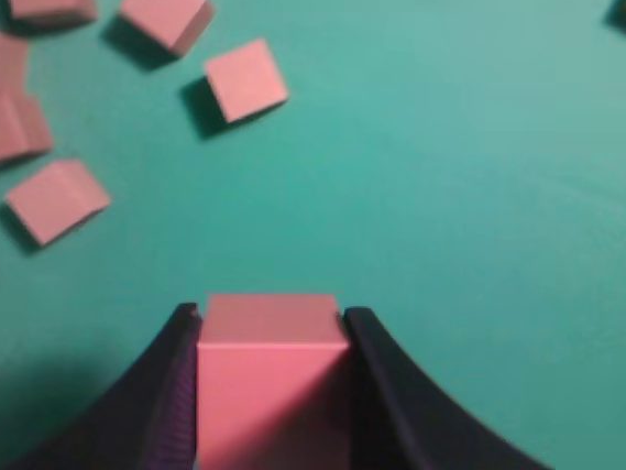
Hey, can you tell me if the outer cube near <59, 195> is narrower than 25 millimetres? (yes/no)
Answer: no
Which way must the outer cube near <59, 195> move to be centred horizontally in the photo, right or left?
Answer: right
